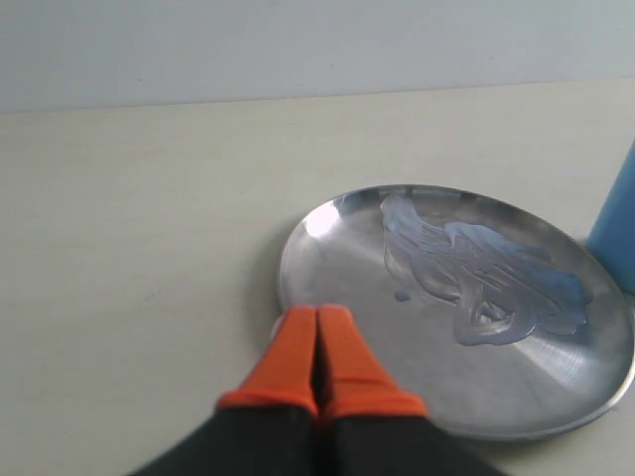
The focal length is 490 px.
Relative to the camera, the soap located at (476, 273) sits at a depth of 39 cm.
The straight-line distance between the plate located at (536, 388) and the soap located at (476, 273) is 11 cm.
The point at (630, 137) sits 62 cm from the camera.
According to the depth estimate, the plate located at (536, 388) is 31 cm from the camera.
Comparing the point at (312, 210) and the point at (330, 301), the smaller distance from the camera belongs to the point at (330, 301).
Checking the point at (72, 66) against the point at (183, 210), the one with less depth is the point at (183, 210).
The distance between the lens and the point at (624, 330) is 34 cm.
